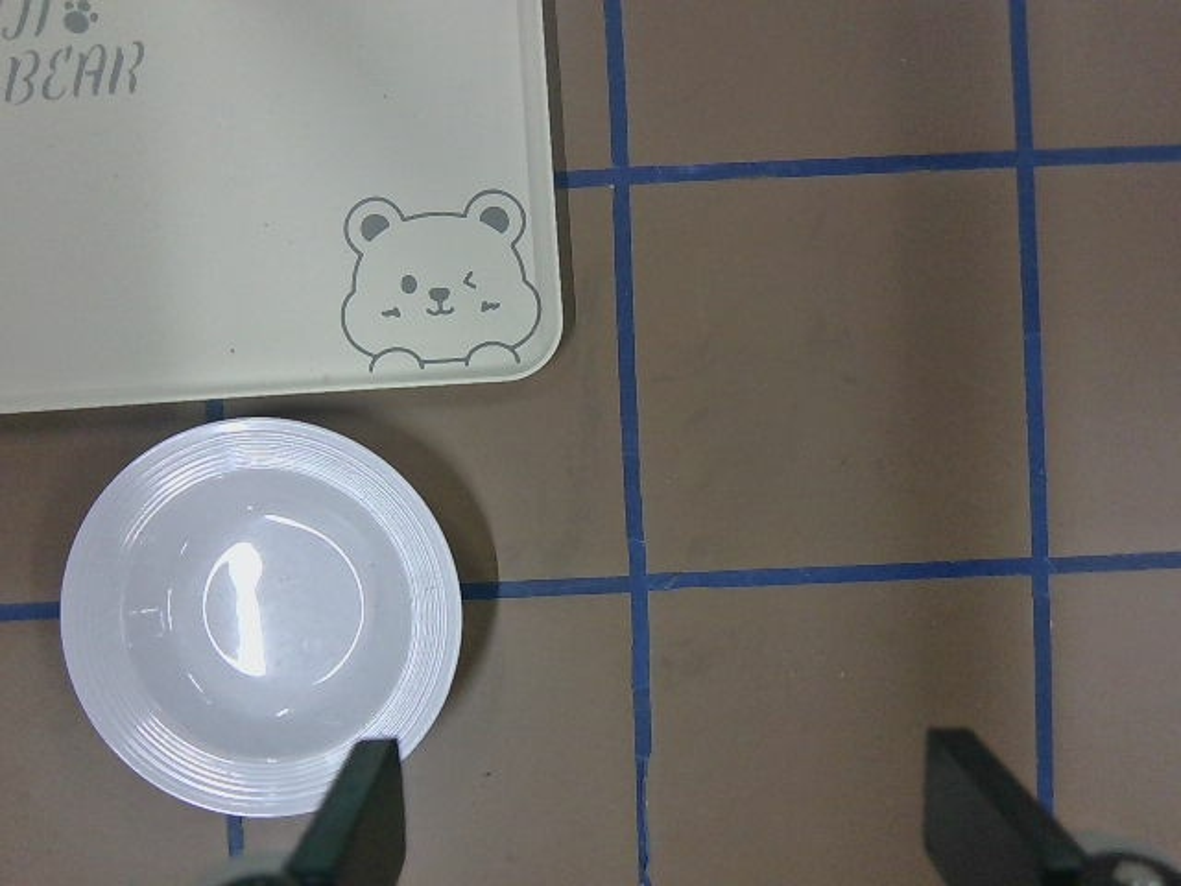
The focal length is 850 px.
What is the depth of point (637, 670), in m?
0.506
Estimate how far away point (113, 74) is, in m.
0.491
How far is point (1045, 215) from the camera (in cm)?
49.8
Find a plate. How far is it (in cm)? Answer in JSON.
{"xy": [261, 591], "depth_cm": 49.9}
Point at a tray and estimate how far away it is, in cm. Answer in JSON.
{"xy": [264, 194], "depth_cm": 49.4}
